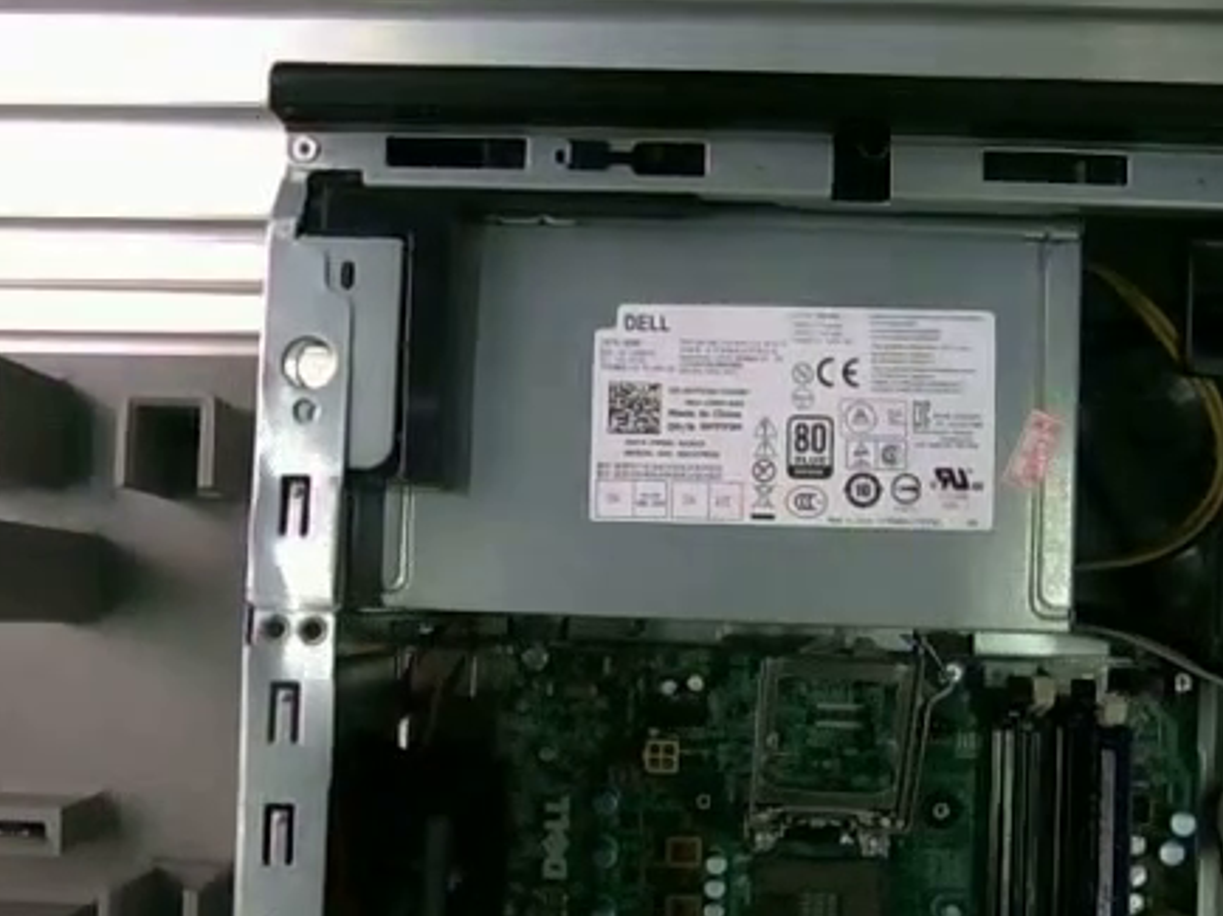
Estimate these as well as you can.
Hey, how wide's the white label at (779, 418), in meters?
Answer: roughly 0.042 meters
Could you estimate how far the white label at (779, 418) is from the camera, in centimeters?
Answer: roughly 21.5 centimeters
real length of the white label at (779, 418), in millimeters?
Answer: roughly 77 millimeters
